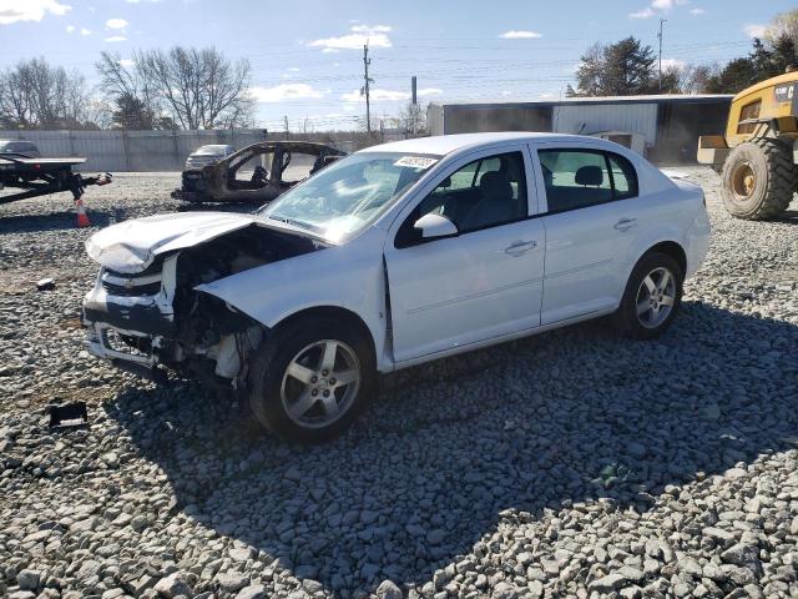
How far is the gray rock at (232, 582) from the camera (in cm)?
267.6
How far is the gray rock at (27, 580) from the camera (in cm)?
273.0
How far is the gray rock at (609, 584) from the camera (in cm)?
257.0
